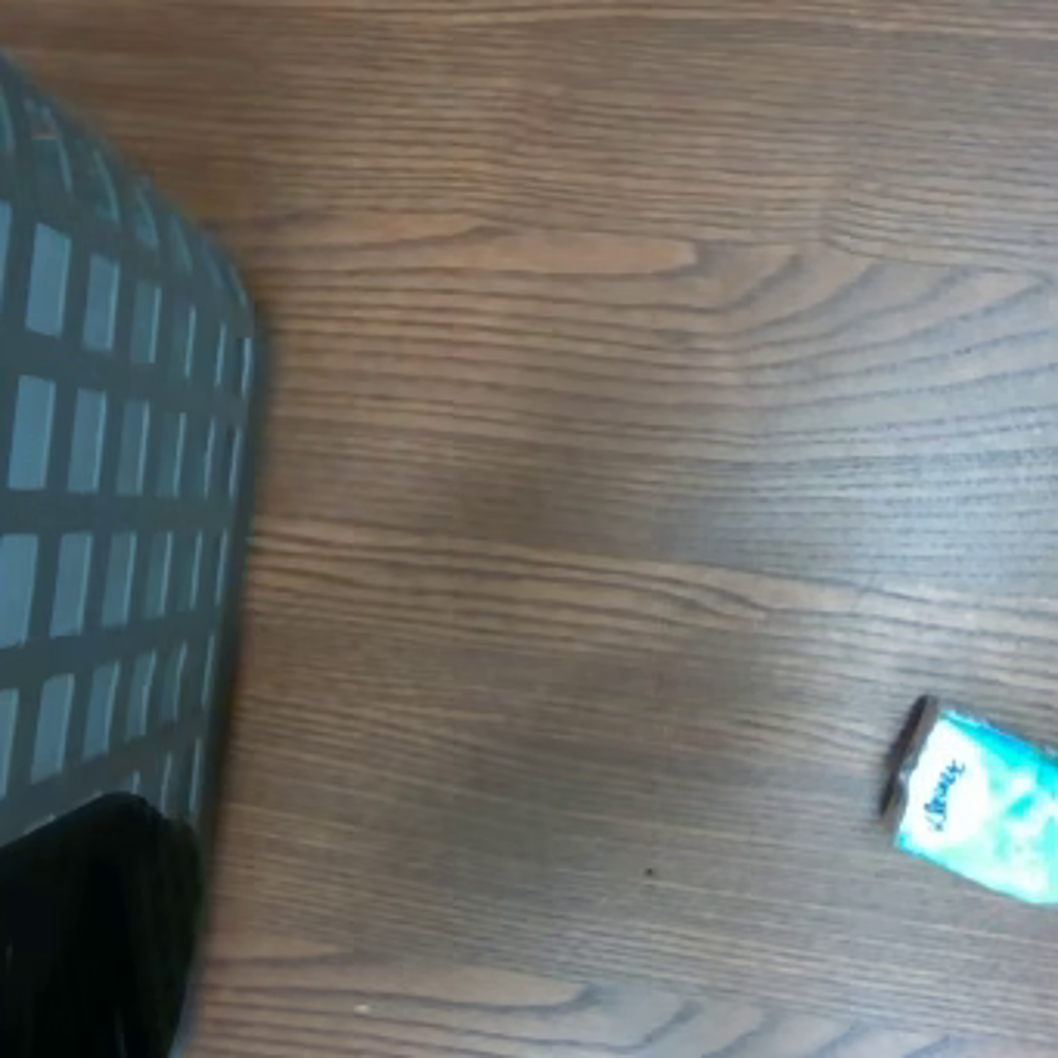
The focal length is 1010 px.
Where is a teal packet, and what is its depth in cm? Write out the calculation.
Position in the image: (1013, 814)
Opposite edges: (979, 883), (1036, 749)
Span in pixels = √((1036 - 979)² + (883 - 749)²) = 146 px
Actual span ≈ 5.0 cm
Depth = focal length · actual span / span in pixels = 1010 · 5.0 / 146 = 34.6 cm
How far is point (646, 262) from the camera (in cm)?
38.7
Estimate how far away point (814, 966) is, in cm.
37.4
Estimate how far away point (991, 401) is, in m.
0.38
